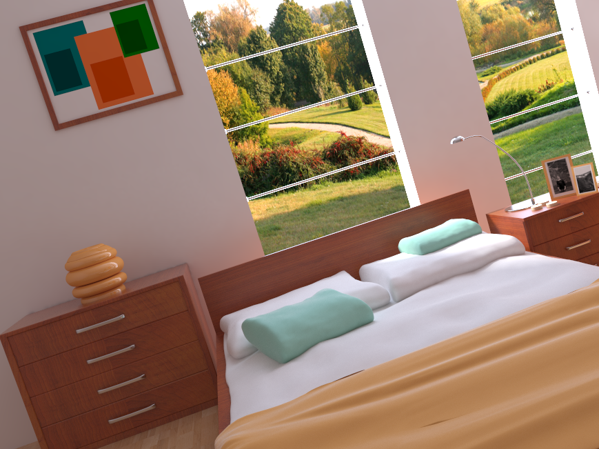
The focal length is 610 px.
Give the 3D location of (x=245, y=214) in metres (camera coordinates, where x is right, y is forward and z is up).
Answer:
(-0.28, 3.19, 0.05)

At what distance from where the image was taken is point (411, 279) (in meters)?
2.47

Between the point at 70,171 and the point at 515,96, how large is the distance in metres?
3.81

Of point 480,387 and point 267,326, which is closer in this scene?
point 480,387

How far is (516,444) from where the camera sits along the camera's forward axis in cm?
119

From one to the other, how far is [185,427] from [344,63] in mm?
3567

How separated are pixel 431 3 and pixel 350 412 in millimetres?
2473

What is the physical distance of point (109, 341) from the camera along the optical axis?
2739mm

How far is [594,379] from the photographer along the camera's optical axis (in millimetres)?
1304

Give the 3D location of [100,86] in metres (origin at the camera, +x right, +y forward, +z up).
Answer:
(-0.98, 3.04, 0.68)

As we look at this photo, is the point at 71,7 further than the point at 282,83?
No

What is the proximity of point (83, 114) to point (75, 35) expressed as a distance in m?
0.38

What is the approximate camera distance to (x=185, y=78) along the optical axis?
3.10 m

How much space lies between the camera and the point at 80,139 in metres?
3.05

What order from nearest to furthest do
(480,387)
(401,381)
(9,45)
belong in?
1. (480,387)
2. (401,381)
3. (9,45)

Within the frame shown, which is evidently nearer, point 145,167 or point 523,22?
point 145,167

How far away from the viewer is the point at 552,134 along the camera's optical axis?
523 cm

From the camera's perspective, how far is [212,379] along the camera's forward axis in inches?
111

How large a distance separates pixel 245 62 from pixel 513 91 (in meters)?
2.33

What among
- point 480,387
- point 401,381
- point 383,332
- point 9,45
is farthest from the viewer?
point 9,45

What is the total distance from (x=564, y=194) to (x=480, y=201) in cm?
59

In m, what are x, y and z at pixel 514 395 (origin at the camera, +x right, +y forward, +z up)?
(0.49, 1.38, -0.39)

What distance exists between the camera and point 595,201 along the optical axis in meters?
2.71
